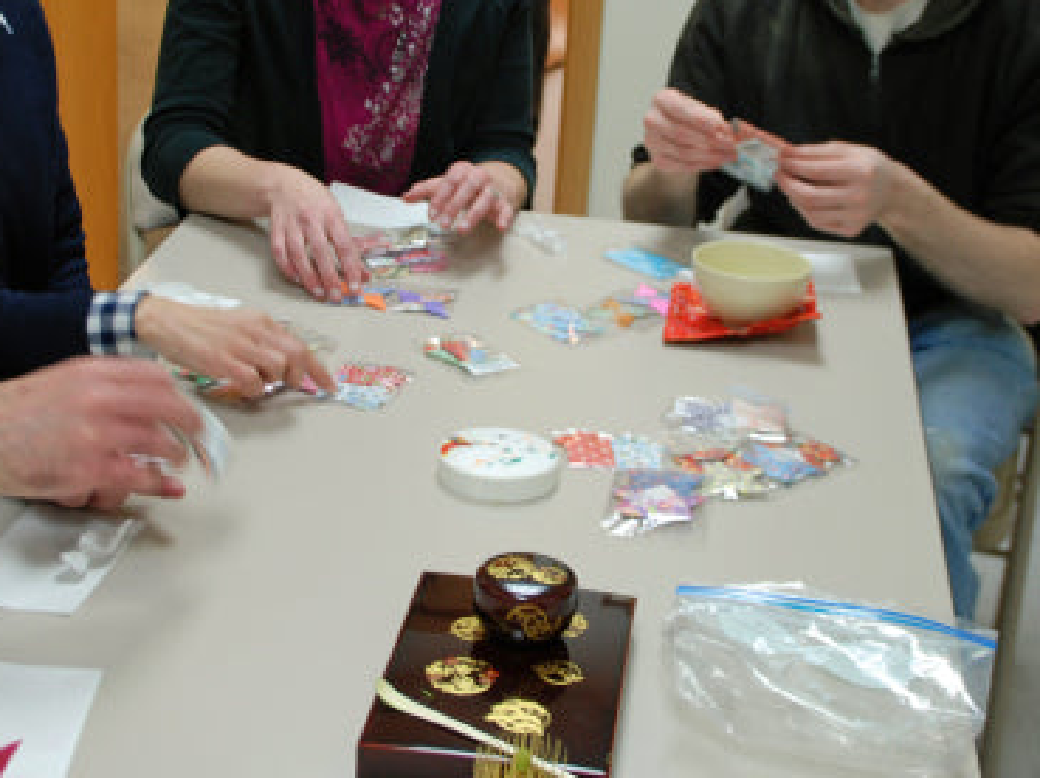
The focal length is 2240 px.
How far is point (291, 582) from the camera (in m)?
1.696
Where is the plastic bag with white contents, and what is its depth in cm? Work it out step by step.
Location: (832, 677)
Endpoints: (666, 635), (985, 717)
Apparent span = sqrt((985 - 666)^2 + (717 - 635)^2) = 329 px
True span: about 23.2 cm
Distance from the camera = focal length * true span / apparent span = 2240 * 23.2 / 329 = 158.0 cm
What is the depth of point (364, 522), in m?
1.782
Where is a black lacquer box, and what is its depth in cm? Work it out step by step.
Location: (494, 689)
Endpoints: (367, 720), (624, 658)
Apparent span = sqrt((624 - 367)^2 + (720 - 658)^2) = 264 px
True span: about 18.3 cm
Distance from the camera = focal length * true span / apparent span = 2240 * 18.3 / 264 = 155.3 cm
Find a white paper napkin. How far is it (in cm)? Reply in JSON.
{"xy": [43, 562], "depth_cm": 170.1}
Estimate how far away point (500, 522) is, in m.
1.793
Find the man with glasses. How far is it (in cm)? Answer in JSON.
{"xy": [903, 97], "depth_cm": 263.3}
